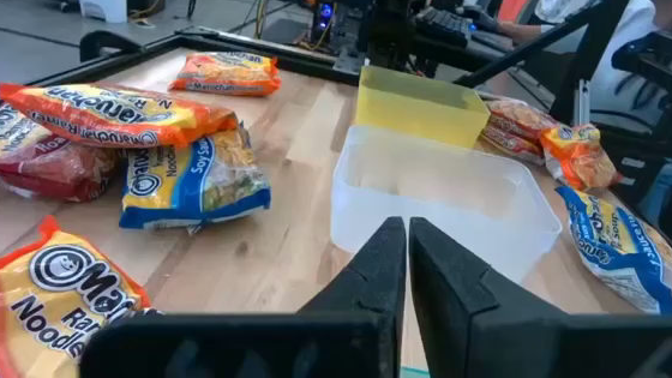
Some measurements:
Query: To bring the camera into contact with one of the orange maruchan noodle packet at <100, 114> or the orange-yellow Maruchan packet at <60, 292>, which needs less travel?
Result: The orange-yellow Maruchan packet
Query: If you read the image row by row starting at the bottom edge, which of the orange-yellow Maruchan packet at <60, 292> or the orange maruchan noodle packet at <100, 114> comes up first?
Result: The orange-yellow Maruchan packet
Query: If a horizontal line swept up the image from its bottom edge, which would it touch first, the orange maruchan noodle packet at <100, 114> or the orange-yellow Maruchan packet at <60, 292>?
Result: The orange-yellow Maruchan packet
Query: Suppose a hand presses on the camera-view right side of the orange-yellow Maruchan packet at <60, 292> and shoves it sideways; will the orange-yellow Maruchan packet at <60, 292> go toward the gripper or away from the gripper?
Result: Away from the gripper
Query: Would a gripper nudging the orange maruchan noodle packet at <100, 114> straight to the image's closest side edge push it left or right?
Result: Left
